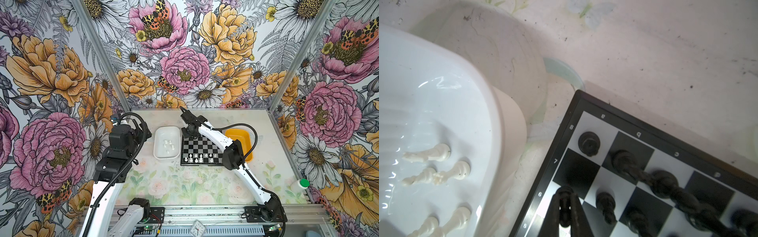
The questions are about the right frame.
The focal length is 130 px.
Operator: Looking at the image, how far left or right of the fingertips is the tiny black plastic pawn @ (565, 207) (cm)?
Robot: 0.1 cm right
